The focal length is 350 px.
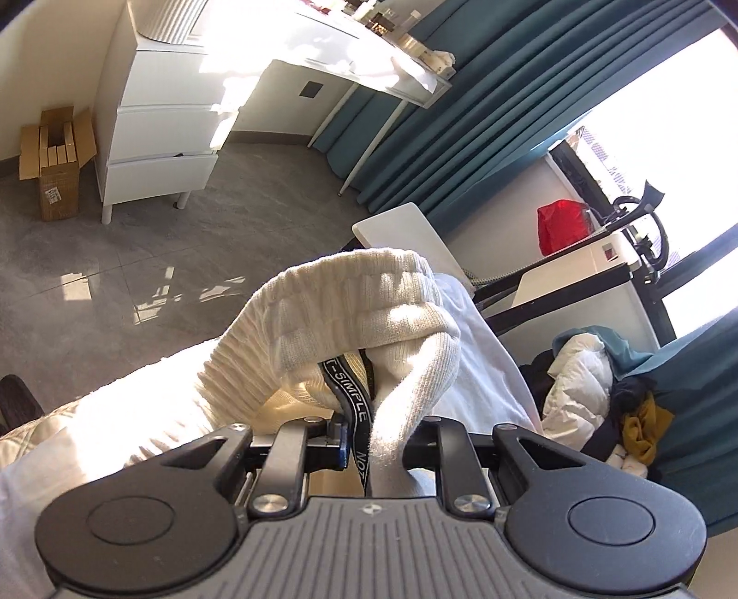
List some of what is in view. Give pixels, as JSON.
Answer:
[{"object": "cream knit garment", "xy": [360, 300]}, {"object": "cardboard box", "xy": [56, 161]}, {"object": "black printed ribbon", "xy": [358, 408]}]

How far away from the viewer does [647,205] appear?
77.6 cm

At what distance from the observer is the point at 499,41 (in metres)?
1.01

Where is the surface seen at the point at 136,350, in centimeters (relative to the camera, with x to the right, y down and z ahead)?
(-61.4, 8.0, 74.0)

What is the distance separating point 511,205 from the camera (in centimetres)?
132.1

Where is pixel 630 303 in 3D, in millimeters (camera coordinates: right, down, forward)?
(1068, -70, 1137)

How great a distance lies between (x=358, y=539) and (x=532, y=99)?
1.47 m

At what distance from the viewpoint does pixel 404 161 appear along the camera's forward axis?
1455 millimetres

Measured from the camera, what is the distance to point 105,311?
0.72m

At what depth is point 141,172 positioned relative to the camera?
0.70m

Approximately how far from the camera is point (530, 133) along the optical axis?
3.563 feet

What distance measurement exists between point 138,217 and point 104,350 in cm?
45.8

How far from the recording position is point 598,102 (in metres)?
0.88

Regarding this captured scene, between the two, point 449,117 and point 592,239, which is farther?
point 449,117

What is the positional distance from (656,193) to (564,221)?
365mm

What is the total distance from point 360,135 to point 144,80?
118.4cm

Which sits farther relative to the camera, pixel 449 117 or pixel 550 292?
pixel 449 117
